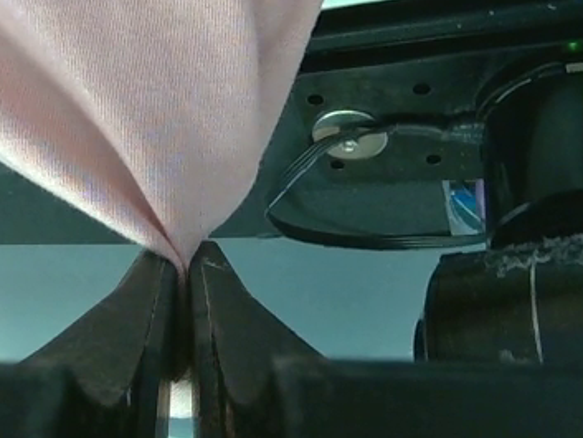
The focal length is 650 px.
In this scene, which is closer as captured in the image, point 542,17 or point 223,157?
point 223,157

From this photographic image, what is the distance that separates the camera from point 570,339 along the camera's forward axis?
0.489 ft

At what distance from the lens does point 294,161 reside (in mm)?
285

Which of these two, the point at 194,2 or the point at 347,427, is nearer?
the point at 347,427

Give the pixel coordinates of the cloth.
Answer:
(116, 17)

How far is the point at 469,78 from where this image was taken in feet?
0.755

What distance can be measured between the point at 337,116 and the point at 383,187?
4.8 centimetres

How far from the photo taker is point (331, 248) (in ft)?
1.155

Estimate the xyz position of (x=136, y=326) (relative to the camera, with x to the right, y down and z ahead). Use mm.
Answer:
(-21, 14, 87)

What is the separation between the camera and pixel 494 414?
34 millimetres

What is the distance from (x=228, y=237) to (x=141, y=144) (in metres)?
0.223

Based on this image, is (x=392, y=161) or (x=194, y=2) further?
(x=392, y=161)

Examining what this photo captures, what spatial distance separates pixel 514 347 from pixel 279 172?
15.9cm

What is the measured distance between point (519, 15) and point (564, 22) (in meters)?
0.014

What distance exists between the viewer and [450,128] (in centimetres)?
25.0

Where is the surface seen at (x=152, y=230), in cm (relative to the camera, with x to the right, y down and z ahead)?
(-2.8, 0.2, 13.1)

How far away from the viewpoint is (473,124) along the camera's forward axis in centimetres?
24.4

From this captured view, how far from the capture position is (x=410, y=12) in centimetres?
22.6
